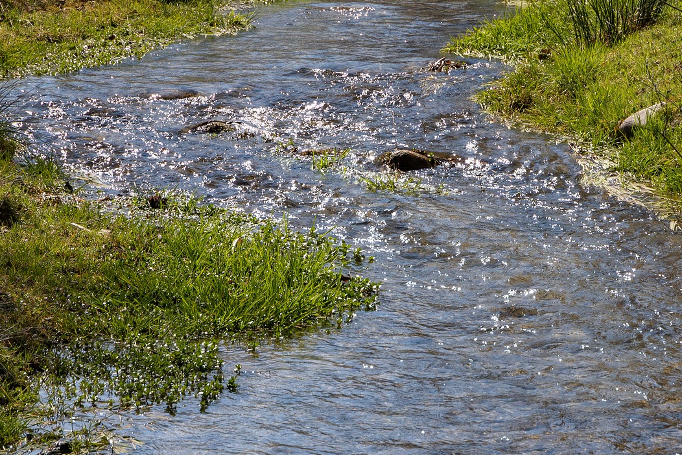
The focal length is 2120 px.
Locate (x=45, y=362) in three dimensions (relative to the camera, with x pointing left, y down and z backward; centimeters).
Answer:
(153, 70, -1100)

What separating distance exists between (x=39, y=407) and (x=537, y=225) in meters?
5.35

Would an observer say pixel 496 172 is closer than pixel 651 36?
Yes

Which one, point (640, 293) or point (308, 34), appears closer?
point (640, 293)

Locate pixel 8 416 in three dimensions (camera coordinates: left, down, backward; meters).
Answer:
(1.56, 0.88, -9.92)

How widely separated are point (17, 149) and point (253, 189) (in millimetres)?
2032

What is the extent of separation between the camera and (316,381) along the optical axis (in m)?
10.9

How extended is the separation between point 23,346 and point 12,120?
23.4ft

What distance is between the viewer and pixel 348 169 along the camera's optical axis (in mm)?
16742

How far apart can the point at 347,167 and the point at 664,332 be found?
5.44 metres

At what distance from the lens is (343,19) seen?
25841mm

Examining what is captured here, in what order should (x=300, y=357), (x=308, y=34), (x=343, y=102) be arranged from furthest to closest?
(x=308, y=34) → (x=343, y=102) → (x=300, y=357)

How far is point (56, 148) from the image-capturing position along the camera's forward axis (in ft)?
56.0

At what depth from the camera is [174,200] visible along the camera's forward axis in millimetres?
15189

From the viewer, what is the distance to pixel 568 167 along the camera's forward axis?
16.9m

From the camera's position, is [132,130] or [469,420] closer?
[469,420]

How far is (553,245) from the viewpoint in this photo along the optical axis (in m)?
14.1

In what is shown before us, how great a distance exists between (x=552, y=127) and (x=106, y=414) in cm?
913

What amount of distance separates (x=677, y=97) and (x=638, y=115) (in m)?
0.39

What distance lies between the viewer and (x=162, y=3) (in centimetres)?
2596

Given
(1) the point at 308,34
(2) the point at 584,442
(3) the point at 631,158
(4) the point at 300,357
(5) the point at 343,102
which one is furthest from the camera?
(1) the point at 308,34

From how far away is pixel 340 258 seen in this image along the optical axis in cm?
1356

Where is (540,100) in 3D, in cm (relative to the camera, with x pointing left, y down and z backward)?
(-182, -116, -1948)
